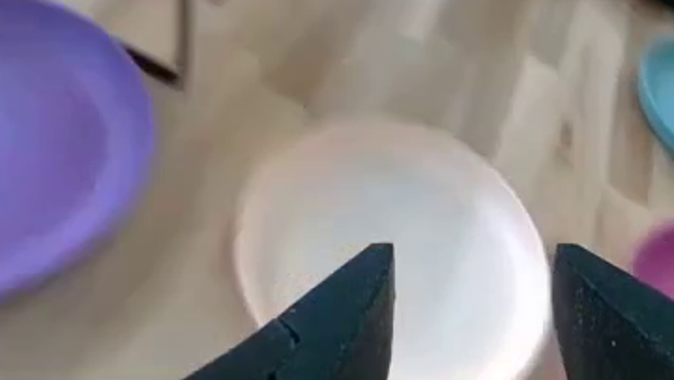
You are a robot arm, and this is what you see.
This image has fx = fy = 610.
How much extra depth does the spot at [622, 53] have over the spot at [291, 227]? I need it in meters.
0.196 metres
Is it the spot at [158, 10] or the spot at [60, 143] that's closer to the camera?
The spot at [60, 143]
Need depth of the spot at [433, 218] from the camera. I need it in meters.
0.388 metres
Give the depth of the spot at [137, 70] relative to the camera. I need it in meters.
0.360 metres
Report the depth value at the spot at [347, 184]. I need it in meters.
0.385 metres
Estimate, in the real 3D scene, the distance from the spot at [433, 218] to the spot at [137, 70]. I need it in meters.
0.196 metres
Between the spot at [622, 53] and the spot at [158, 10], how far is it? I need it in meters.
0.418 metres
